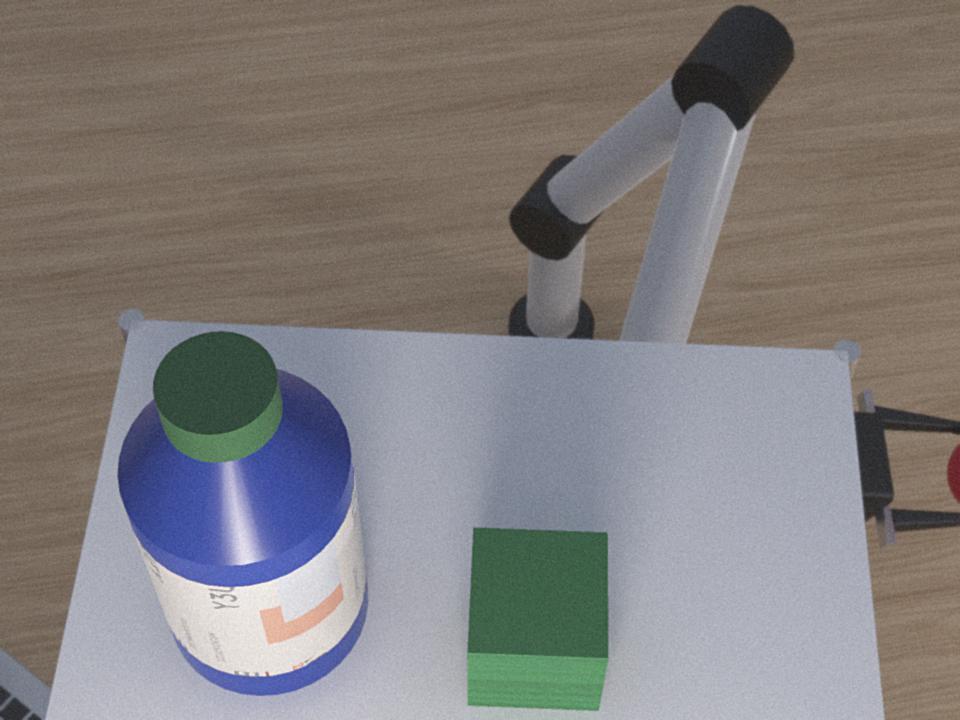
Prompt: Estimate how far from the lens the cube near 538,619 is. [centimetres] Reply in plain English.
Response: The cube near 538,619 sits 43.2 cm from the camera.

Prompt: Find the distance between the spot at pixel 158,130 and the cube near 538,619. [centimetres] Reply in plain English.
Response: distance from the spot at pixel 158,130 to the cube near 538,619 is roughly 105.2 cm

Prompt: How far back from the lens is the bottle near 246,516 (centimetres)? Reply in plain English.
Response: The scene depth at the bottle near 246,516 is 38.5 cm.

